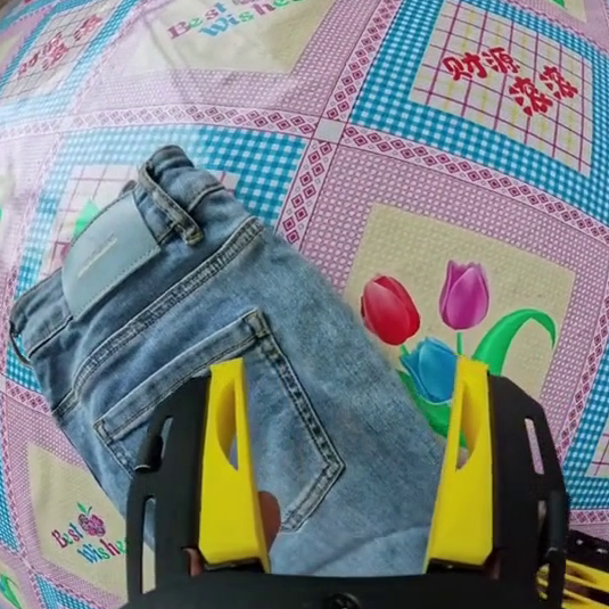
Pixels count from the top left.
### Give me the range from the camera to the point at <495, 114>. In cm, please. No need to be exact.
21 centimetres

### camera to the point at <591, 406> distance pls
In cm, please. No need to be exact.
19 centimetres

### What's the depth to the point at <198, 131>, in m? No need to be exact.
0.23 metres

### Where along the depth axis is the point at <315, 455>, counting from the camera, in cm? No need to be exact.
19 centimetres

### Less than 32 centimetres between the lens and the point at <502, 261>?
Yes

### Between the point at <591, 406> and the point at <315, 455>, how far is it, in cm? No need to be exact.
24 centimetres

